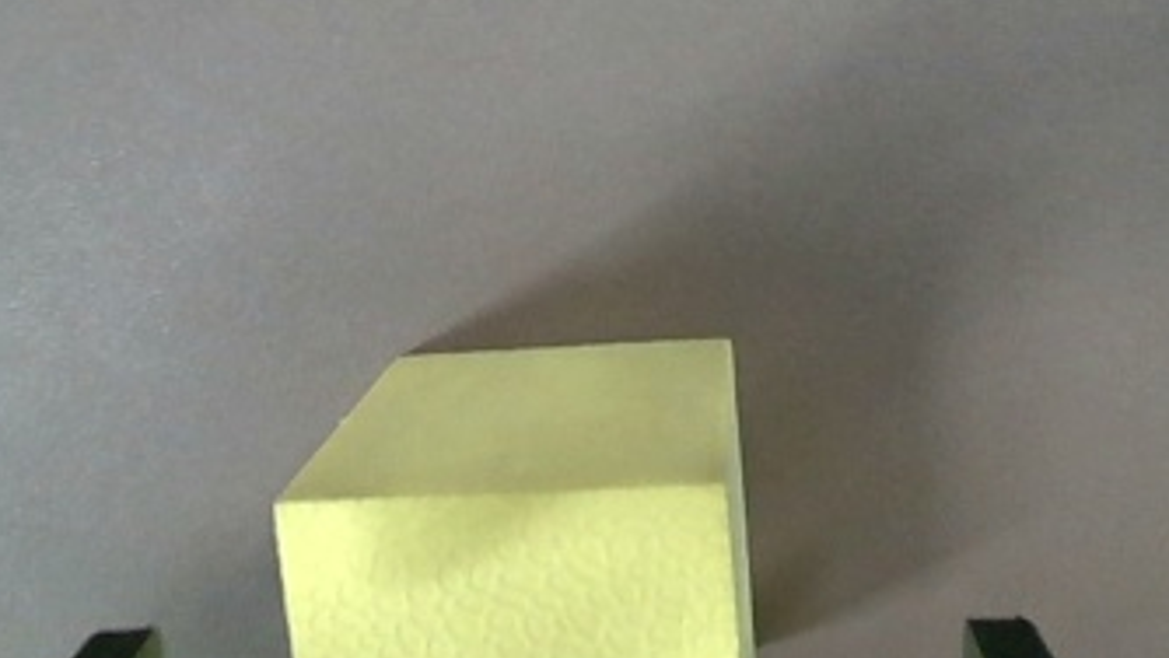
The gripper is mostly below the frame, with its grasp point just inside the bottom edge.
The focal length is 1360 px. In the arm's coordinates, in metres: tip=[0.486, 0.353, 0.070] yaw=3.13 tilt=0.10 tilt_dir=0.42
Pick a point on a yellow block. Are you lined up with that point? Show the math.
Yellow block: at (516, 530)
Going straight down, the gripper lands at: (573, 631)
Gap right in the picture ≈ -0.006 m
Gap up in the picture ≈ 0.013 m
Picture right, in the arm's axes = (cos(yaw), sin(yaw)) = (cos(3.13), sin(3.13)) = (-1.000, 0.012)
Picture up, in the arm's axes = (-sin(yaw), cos(yaw)) = (-0.012, -1.000)
Move = gap right × picture right + gap up × picture up = -0.006 × (-1.000, 0.012) + 0.013 × (-0.012, -1.000) = (0.006, -0.013) m
New position = tip + move = (0.486, 0.353) + (0.006, -0.013) = (0.492, 0.340) m
Distance to move = √(0.006² + (-0.013)²) = 0.014 m
Lined up (within 0.02 m)? 0.014 < 0.02, so yes
